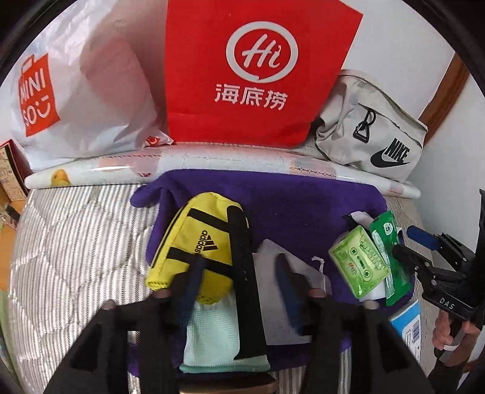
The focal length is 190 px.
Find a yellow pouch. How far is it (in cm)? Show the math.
Pixel: (199, 227)
Edges: (163, 236), (231, 254)
Apparent size = √((231 - 163)² + (254 - 236)²) = 70 px
Real size ≈ 5.8 cm
Distance from the camera = focal length × real size / apparent size = 190 × 5.8 / 70 = 15.7 cm
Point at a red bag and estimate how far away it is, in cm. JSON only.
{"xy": [243, 80], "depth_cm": 18.7}
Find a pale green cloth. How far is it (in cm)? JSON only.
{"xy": [212, 331], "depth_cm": 12.0}
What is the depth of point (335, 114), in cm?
25.6
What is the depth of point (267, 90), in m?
0.202
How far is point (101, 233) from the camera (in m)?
0.175
